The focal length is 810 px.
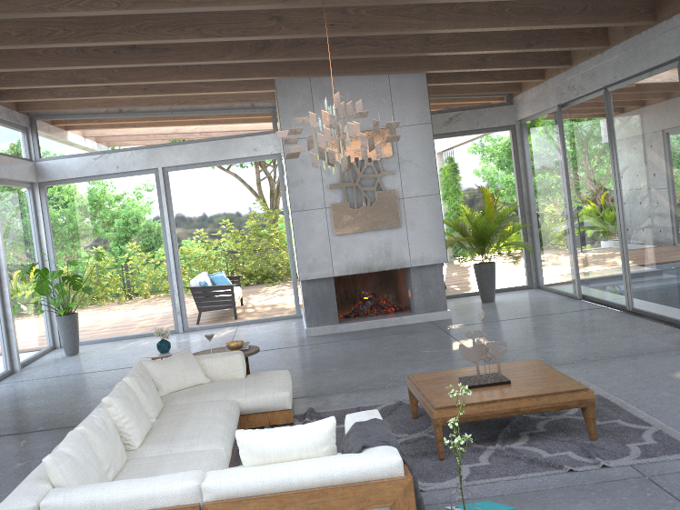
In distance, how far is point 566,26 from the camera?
320 inches

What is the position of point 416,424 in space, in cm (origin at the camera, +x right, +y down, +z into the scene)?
(57, 127, 609)

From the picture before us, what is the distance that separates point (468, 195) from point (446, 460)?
8.47m

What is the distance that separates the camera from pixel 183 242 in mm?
12940

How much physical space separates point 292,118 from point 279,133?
557 centimetres

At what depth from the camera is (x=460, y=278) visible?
1329 centimetres

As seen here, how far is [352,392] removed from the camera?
741cm

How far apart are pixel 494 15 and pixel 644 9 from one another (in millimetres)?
1495

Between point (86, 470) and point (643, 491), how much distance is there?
292 centimetres

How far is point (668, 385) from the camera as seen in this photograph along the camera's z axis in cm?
642

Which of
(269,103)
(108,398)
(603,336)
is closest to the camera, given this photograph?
(108,398)

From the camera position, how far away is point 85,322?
12.9 meters

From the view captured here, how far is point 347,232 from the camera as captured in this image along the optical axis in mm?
10917

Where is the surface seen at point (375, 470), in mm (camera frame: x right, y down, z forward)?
(165, 998, 3755)

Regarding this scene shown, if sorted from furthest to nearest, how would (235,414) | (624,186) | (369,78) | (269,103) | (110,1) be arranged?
(269,103)
(369,78)
(624,186)
(110,1)
(235,414)

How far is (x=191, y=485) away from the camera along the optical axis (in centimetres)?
371

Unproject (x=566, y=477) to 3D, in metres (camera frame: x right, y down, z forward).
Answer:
(1.30, 1.27, 4.69)

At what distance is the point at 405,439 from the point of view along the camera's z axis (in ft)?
18.8

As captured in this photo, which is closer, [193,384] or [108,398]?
[108,398]

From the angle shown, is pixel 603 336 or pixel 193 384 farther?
pixel 603 336

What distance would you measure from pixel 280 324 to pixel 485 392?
24.3ft

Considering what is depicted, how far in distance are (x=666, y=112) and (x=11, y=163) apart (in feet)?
28.5

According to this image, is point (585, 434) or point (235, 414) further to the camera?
point (235, 414)
